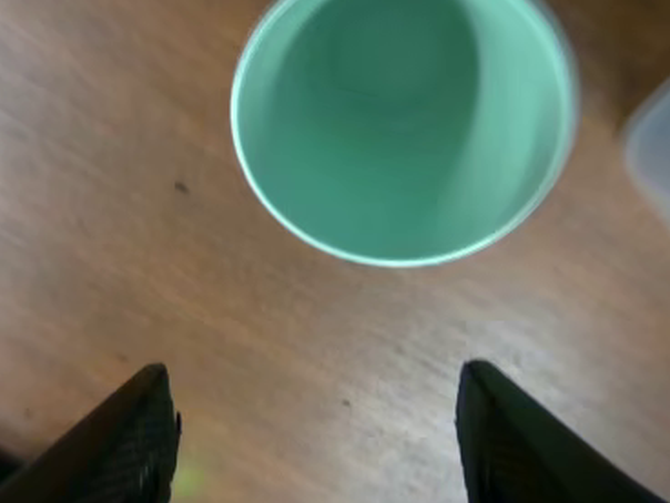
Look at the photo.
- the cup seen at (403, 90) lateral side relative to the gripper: Right
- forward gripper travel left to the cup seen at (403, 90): 5.4 inches
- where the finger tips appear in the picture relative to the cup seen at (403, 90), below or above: Below
